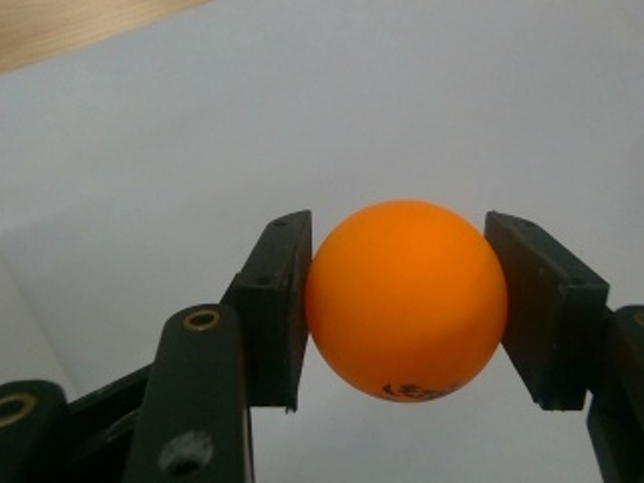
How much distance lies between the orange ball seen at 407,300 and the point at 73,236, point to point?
19.6 cm
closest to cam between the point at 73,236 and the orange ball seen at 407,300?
the orange ball seen at 407,300
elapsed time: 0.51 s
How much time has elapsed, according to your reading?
0.51 s
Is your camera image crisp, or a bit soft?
A bit soft
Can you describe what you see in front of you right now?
An orange ball with some dark printing near its bottom sits between the two black jaws of my gripper. Behind it is a plain, pale grey-white surface. A bit of light wood grain shows in the top left corner.
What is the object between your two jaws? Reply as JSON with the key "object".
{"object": "orange ball"}
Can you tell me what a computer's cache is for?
A cache keeps frequently used data close at hand so it can be fetched more quickly.
